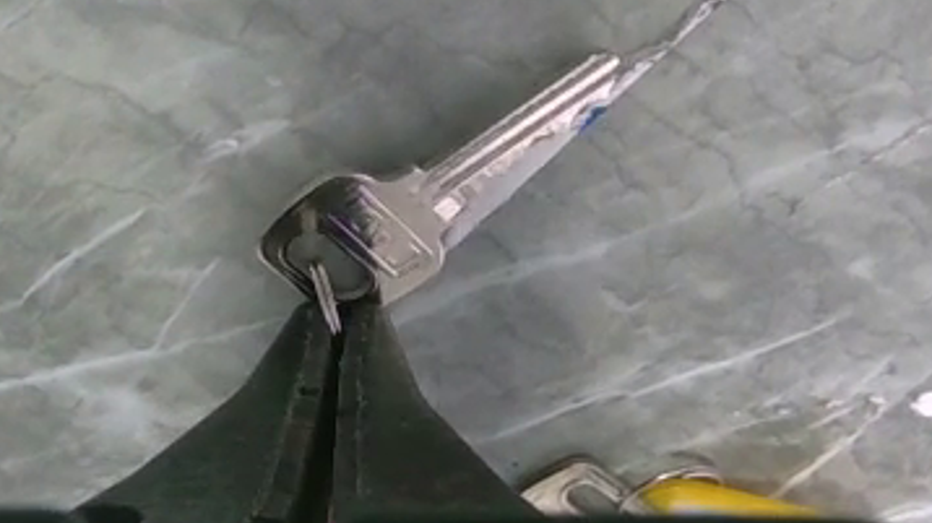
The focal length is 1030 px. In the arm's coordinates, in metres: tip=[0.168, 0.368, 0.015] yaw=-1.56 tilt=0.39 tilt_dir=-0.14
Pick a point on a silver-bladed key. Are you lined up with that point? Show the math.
Silver-bladed key: at (394, 227)
Spot straight below the gripper: (339, 321)
Gap right in the image ≈ 0.008 m
Gap up in the image ≈ 0.019 m
Image right, in the arm's axes = (cos(yaw), sin(yaw)) = (cos(-1.56), sin(-1.56)) = (0.011, -1.000)
Image up, in the arm's axes = (-sin(yaw), cos(yaw)) = (1.000, 0.011)
Move = gap right × image right + gap up × image up = 0.008 × (0.011, -1.000) + 0.019 × (1.000, 0.011) = (0.019, -0.008) m
New position = tip + move = (0.168, 0.368) + (0.019, -0.008) = (0.187, 0.360) m
Distance to move = √(0.019² + (-0.008)²) = 0.021 m
Lined up (within 0.02 m)? 0.021 ≥ 0.02, so no
